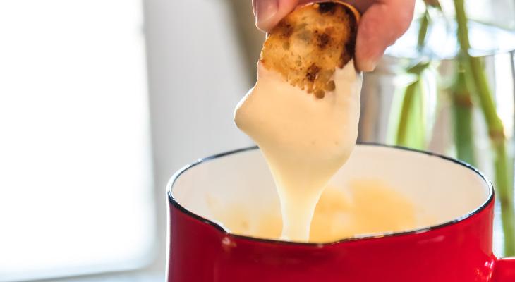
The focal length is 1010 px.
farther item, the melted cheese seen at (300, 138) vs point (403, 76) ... Point (403, 76)
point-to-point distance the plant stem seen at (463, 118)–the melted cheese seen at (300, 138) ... 19 cm
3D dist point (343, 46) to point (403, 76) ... 18 cm
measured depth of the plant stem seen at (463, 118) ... 59 cm
